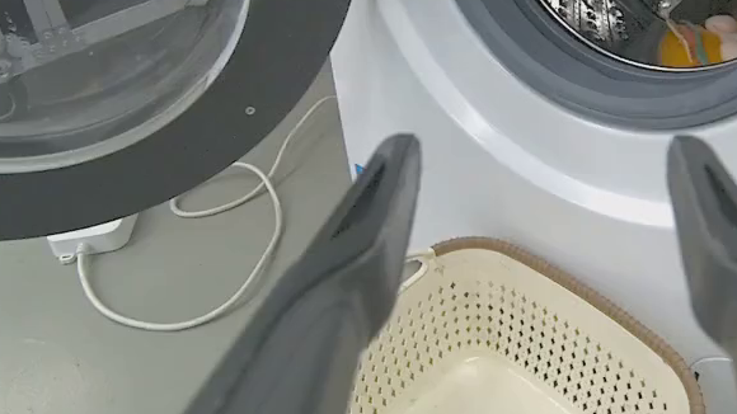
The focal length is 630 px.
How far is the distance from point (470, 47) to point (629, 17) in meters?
0.310

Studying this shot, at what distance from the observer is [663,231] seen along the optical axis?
473 mm

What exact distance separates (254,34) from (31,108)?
16.3cm

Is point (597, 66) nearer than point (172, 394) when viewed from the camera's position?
Yes

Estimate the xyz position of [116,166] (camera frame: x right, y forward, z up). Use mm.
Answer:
(-195, 564, 34)

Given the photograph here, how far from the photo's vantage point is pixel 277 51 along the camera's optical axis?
1.847ft

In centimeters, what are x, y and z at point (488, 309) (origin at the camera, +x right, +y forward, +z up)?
(13.0, 66.6, -11.0)

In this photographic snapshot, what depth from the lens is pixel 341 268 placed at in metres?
0.109

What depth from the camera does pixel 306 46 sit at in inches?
22.58

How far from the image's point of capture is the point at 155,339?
0.821 metres

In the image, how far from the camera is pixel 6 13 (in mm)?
466

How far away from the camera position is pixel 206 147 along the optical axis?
589 mm

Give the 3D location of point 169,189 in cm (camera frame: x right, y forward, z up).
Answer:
(-16.4, 59.9, 1.6)

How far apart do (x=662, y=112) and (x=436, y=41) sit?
0.236 meters

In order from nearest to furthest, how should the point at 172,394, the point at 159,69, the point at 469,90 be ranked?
1. the point at 159,69
2. the point at 469,90
3. the point at 172,394

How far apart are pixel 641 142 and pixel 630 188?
0.045 m

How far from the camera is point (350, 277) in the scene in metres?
0.108

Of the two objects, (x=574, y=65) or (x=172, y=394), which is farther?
(x=172, y=394)

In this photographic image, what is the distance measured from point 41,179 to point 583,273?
45.7 cm

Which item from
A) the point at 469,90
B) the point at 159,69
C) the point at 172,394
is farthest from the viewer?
the point at 172,394

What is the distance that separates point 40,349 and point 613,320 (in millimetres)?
665

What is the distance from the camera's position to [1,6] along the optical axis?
1.515 ft

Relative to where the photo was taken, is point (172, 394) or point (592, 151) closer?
point (592, 151)
